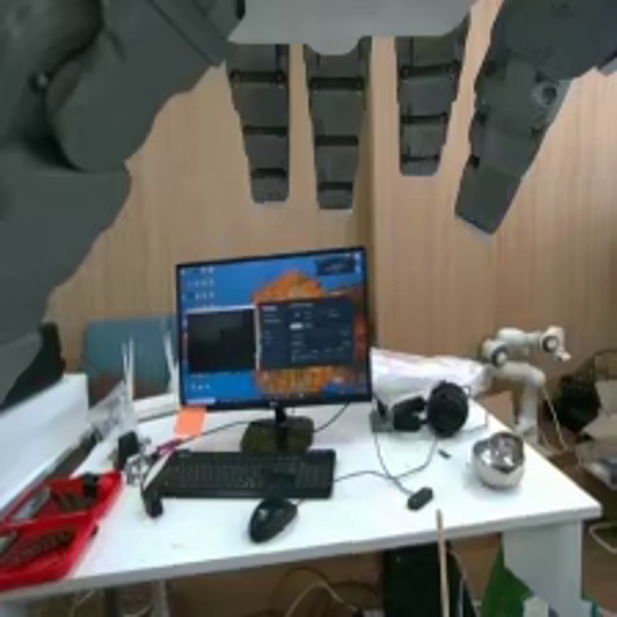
For the monitor versus the shiny bowl, closer to the camera is the shiny bowl.
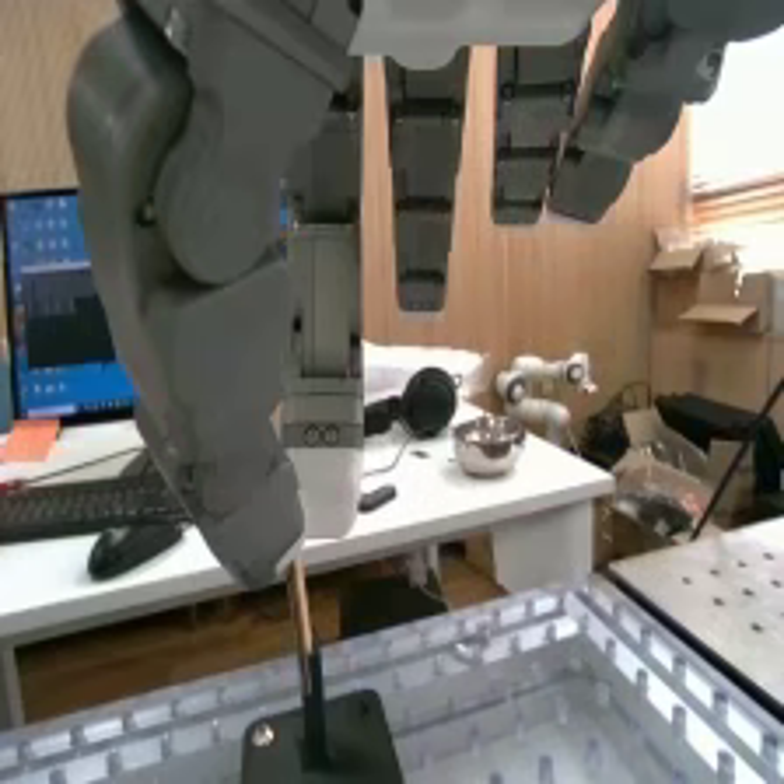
For the monitor versus the keyboard, closer to the camera is the keyboard.
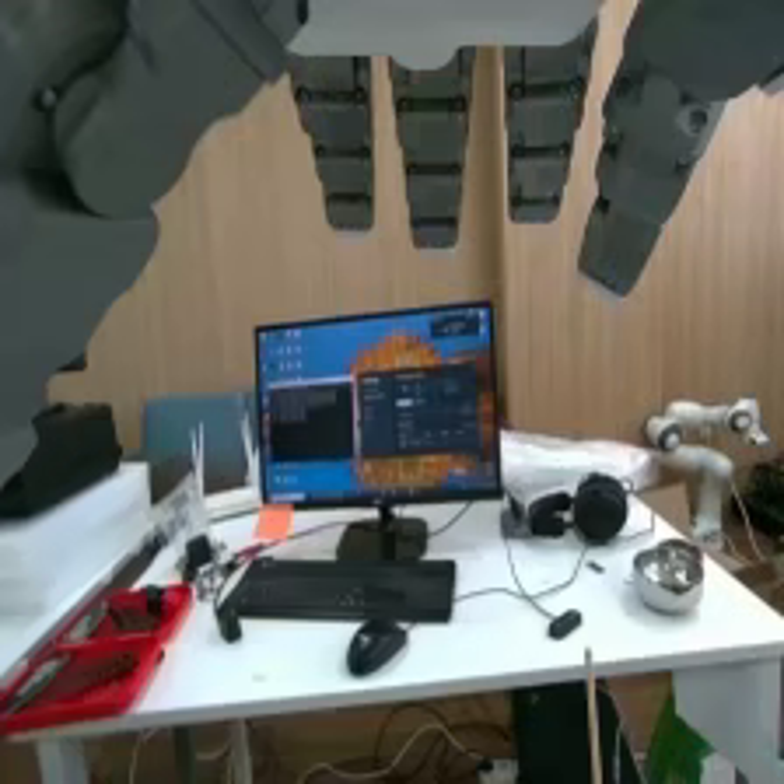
For the monitor versus the shiny bowl, closer to the camera is the shiny bowl.
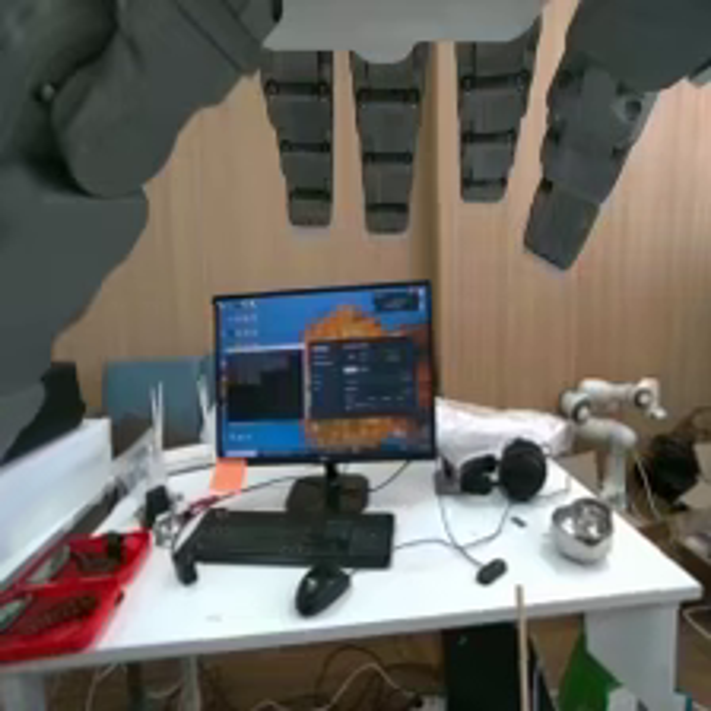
For the monitor versus the mouse, closer to the camera is the mouse.
